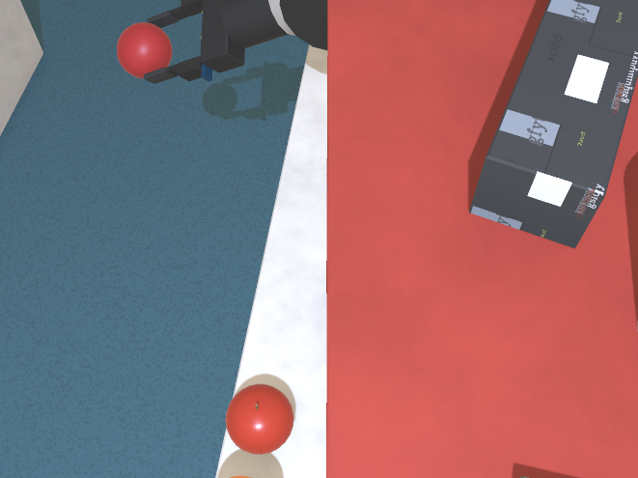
the box at 574,90 z-depth (mm): 280
lens-to-point at 469,414 distance (mm): 246
the point at 319,372 → the box at 574,90 length (mm): 545
depth to the point at 208,463 (mm): 1415
depth of the point at 445,190 (mm): 300
the point at 319,372 compared to the point at 615,463, nearer: point at 615,463
camera-to-point at 229,424 distance (mm): 691
